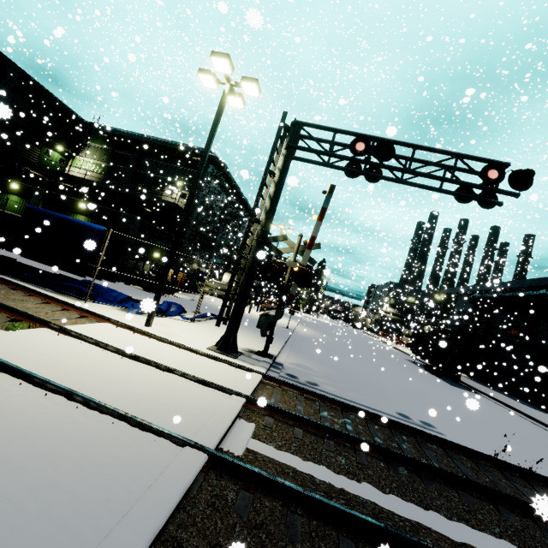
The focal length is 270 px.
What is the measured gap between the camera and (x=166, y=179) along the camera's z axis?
29406mm

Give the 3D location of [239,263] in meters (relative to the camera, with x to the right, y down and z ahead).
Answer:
(-1.23, -0.38, 9.68)

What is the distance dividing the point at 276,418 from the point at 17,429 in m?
4.49

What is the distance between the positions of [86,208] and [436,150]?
23251 mm

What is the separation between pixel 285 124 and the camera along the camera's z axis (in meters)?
10.1

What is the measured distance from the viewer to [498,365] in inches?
1089

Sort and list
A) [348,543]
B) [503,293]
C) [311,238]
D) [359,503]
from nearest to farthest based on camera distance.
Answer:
[348,543]
[359,503]
[311,238]
[503,293]

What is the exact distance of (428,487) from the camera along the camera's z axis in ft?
17.2

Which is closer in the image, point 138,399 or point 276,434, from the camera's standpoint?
point 138,399

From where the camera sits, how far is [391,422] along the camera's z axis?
7715mm

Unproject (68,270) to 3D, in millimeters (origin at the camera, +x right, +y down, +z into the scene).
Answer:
(-13413, -252, 17922)

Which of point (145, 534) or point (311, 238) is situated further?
point (311, 238)

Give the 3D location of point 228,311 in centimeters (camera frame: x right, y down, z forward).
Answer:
(-173, 141, 1035)

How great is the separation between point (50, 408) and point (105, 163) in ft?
112

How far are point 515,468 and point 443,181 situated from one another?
8.40 meters

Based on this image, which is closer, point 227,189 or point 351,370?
point 351,370

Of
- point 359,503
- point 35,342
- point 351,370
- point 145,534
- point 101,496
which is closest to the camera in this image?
point 145,534

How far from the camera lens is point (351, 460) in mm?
5406

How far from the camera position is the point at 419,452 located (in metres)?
6.77

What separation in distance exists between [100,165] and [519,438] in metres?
40.2

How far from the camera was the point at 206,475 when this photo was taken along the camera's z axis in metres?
3.71

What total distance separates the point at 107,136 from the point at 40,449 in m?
34.7

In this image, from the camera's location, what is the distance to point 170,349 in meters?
8.15
